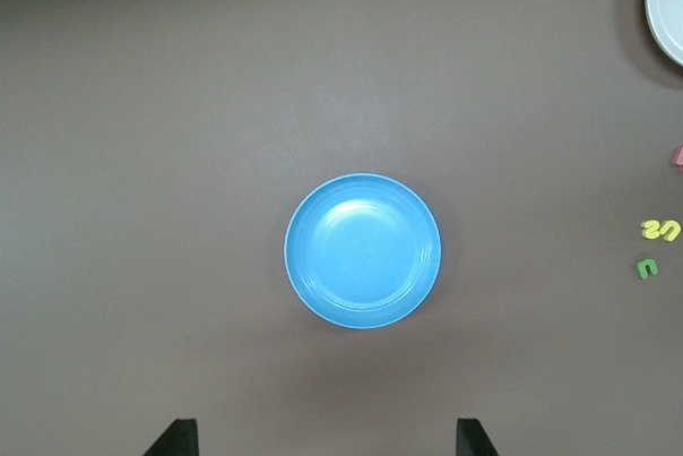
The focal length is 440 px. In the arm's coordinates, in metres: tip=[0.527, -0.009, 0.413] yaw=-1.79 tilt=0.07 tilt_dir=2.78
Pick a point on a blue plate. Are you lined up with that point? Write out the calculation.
Blue plate: pixel (361, 240)
Where the gripper would land: (351, 259)
Error right in the image: about 0.012 m
Error up in the image: about 0.025 m
Image right, in the arm's axes = (cos(yaw), sin(yaw)) = (cos(-1.79), sin(-1.79)) = (-0.217, -0.976)
Image up, in the arm's axes = (-sin(yaw), cos(yaw)) = (0.976, -0.217)
Move = error right * image right + error up * image up = 0.012 * (-0.217, -0.976) + 0.025 * (0.976, -0.217) = (0.022, -0.017) m
Target = tip + move = (0.527, -0.009) + (0.022, -0.017) = (0.549, -0.026) m
Distance to move = sqrt(0.022^2 + (-0.017)^2) = 0.028 m
Lined up (within 0.02 m)? 0.028 >= 0.02, so no
